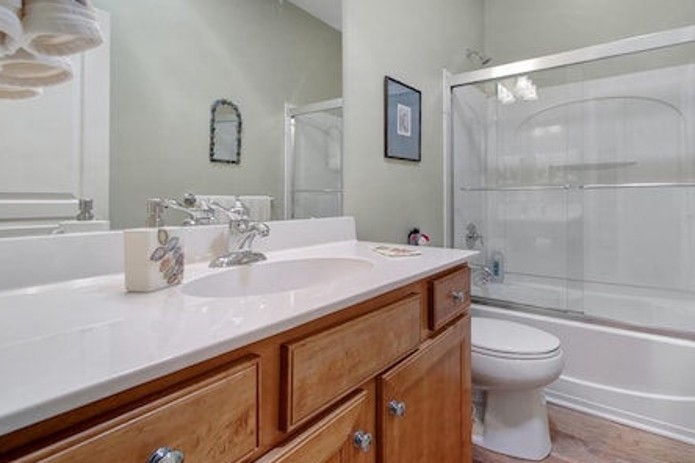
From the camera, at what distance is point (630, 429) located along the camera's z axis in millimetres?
1419

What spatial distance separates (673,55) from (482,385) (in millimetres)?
2023

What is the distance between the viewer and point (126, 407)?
0.41m

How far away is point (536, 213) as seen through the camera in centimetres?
218

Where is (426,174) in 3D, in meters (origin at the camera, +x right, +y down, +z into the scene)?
(0.46, -0.32, 1.90)

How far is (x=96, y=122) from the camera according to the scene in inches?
34.9

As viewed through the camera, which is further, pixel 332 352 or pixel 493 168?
pixel 493 168

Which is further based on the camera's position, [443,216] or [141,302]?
[443,216]

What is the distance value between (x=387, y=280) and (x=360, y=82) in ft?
3.29

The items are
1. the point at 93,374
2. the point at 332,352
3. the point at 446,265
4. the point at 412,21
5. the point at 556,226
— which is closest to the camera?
the point at 93,374

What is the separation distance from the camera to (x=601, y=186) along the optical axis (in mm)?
1953

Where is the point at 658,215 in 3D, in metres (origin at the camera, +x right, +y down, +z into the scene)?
(1.86, -0.09, 1.82)

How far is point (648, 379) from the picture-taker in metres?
1.39

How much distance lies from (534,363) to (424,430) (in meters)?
0.63

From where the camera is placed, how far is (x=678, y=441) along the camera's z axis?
1.31 metres

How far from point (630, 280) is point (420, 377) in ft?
6.28

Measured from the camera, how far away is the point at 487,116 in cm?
227

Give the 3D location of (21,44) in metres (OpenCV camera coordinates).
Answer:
(-0.38, -0.23, 0.49)

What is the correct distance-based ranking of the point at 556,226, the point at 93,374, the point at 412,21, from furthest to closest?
the point at 556,226 > the point at 412,21 > the point at 93,374

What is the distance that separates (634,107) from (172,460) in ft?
8.53

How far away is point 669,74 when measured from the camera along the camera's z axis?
170cm

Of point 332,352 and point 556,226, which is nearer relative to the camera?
point 332,352

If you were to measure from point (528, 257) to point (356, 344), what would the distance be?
6.44ft
